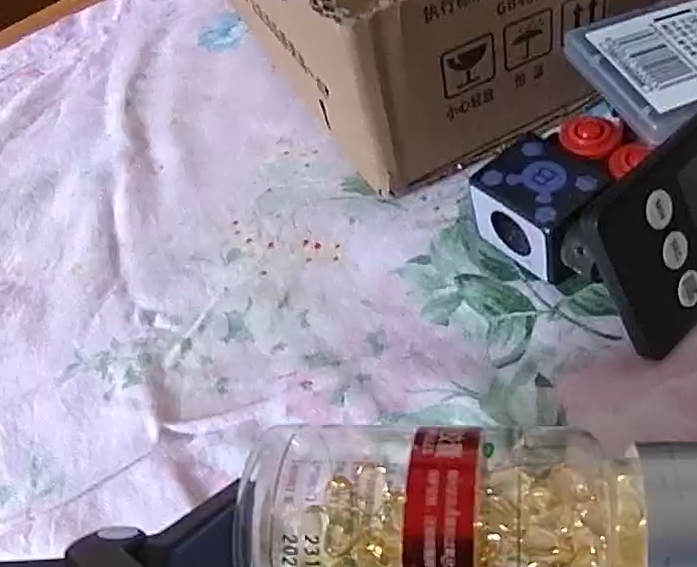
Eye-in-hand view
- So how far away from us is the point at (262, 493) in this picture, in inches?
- Its depth is about 5.0 inches.
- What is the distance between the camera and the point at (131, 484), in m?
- About 0.215 metres from the camera.
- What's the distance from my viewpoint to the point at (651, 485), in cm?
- About 11.3 centimetres.
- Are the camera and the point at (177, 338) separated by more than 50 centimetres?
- nope
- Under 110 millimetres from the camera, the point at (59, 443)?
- nope
